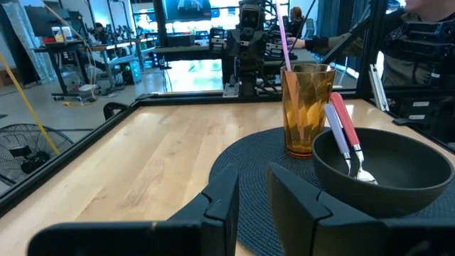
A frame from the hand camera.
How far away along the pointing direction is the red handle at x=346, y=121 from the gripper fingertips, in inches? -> about 9.5 in
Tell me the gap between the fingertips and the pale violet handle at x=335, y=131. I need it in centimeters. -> about 27.9 cm
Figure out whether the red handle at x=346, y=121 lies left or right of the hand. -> right
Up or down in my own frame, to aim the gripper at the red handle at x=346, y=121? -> down
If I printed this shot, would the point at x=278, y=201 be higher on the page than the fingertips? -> no
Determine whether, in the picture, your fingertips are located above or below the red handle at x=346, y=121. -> below
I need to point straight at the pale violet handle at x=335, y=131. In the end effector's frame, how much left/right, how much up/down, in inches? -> 5.9 in to the right, 2.5 in down
